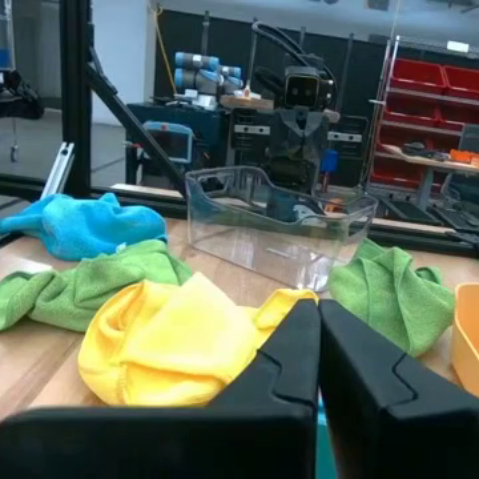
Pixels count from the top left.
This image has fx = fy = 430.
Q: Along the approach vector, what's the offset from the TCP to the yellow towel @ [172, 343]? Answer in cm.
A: 19.6 cm
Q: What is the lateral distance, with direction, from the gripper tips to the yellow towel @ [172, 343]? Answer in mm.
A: 97 mm left
